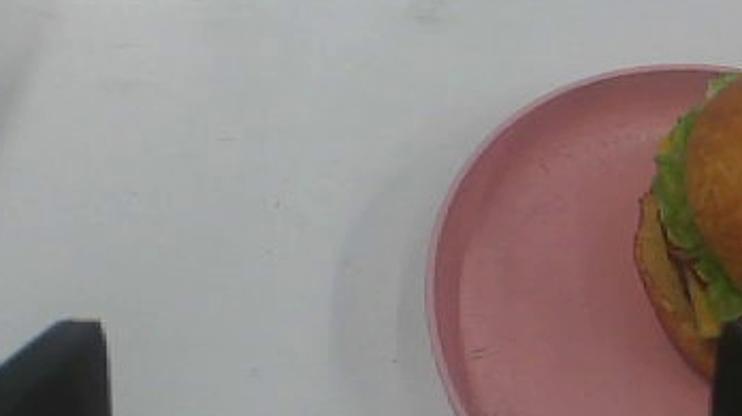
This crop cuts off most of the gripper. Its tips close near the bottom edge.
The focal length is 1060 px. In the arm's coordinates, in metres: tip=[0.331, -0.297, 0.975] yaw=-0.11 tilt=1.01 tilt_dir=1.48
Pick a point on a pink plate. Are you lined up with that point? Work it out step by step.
Pink plate: at (540, 374)
Going straight down, the gripper lands: below the image
Error right in the image ~ 0.043 m
Error up in the image ~ 0.106 m
Image right, in the arm's axes = (cos(yaw), sin(yaw)) = (cos(-0.11), sin(-0.11)) = (0.994, -0.110)
Image up, in the arm's axes = (-sin(yaw), cos(yaw)) = (0.110, 0.994)
Move = error right * image right + error up * image up = 0.043 * (0.994, -0.110) + 0.106 * (0.110, 0.994) = (0.054, 0.101) m
Goal = tip + move = (0.331, -0.297) + (0.054, 0.101) = (0.385, -0.196) m
Length of the move = sqrt(0.054**2 + 0.101**2) = 0.115 m
Lined up (within 0.02 m)? 0.115 >= 0.02, so no
